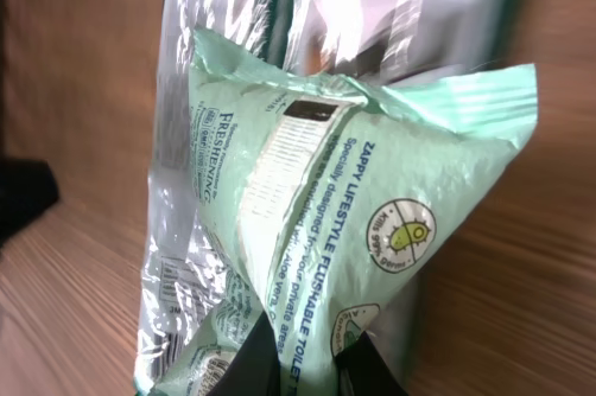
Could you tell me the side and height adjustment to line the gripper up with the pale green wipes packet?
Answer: 0.7 cm right; 4.4 cm up
